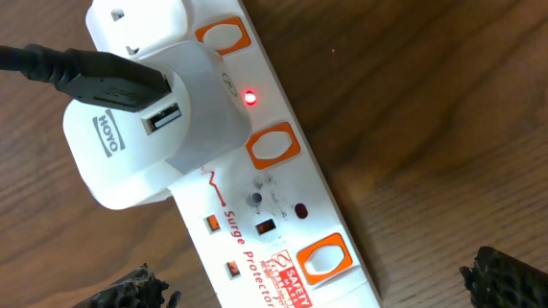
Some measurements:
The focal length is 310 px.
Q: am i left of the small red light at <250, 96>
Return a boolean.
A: False
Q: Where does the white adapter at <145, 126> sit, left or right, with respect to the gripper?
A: left
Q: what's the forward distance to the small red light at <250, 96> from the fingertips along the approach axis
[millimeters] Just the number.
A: 67
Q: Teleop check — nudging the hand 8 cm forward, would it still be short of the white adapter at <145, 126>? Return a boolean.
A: False
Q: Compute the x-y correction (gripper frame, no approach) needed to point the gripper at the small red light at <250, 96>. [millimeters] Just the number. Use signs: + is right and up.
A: (-24, 44)
